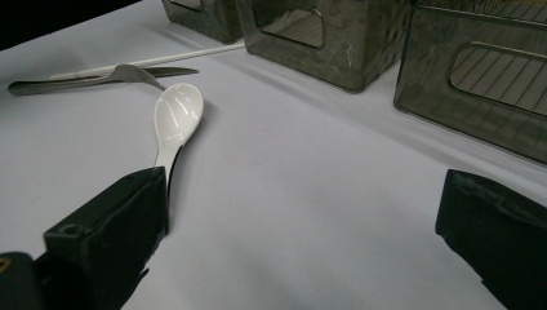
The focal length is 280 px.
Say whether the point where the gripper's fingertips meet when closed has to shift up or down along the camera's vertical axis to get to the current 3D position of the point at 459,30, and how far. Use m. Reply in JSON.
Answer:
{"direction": "up", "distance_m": 0.076}

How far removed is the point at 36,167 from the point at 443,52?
1.034 feet

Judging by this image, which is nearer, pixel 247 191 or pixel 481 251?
pixel 481 251

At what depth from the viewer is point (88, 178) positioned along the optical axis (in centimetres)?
21.3

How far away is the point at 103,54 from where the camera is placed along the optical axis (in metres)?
0.371

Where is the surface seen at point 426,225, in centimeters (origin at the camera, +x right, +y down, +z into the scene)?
(8.1, 3.7, 14.8)

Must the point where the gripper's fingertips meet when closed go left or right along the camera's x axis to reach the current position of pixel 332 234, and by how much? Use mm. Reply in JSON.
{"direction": "right", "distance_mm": 23}

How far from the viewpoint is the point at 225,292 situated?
0.141 metres

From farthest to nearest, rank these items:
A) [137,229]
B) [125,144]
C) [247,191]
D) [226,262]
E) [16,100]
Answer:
[16,100] > [125,144] > [247,191] > [226,262] > [137,229]

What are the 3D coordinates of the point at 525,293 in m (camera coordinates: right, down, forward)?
(0.055, 0.030, 0.060)

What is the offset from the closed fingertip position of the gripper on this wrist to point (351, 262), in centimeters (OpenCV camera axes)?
(3.1, 4.8, 2.9)

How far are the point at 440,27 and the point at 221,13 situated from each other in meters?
0.230

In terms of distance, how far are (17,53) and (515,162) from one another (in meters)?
0.599

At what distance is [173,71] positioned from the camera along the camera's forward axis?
1.003 ft

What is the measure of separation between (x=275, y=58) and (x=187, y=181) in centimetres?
15.8

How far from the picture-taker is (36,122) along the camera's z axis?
0.918 ft

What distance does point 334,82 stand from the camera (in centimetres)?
24.2

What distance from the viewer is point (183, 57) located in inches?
12.98

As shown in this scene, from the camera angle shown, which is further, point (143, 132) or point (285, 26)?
point (285, 26)

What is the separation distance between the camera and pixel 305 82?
0.845 feet

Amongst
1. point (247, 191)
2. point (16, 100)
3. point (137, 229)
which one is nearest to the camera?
point (137, 229)

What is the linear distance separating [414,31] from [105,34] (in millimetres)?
438

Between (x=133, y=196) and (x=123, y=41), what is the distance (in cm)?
40.6

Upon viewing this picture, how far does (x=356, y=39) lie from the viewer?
0.204 meters

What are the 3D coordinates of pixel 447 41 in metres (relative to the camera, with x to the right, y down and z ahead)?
(0.102, -0.066, 0.163)

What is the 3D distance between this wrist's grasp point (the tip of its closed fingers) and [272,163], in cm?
8.4
